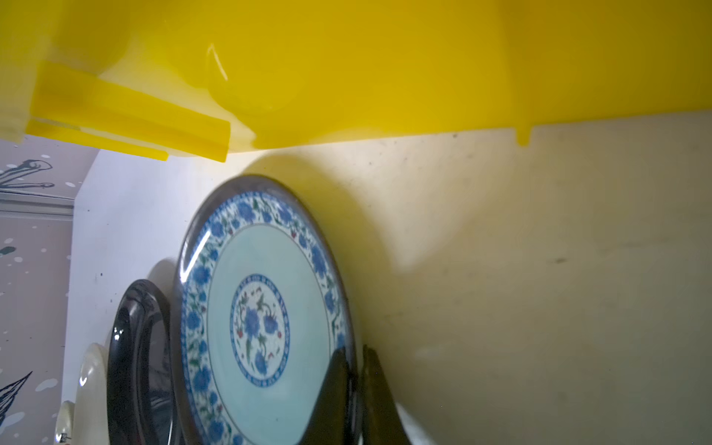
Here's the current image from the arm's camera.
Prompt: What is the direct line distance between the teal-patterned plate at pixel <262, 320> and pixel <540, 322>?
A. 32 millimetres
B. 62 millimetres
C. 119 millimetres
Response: C

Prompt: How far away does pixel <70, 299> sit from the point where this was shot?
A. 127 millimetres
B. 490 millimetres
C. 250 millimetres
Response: B

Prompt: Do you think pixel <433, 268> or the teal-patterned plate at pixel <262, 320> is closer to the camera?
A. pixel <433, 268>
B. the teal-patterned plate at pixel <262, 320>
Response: A

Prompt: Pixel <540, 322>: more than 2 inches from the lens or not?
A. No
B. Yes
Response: B

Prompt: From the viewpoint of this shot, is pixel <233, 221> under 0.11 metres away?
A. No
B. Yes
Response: A

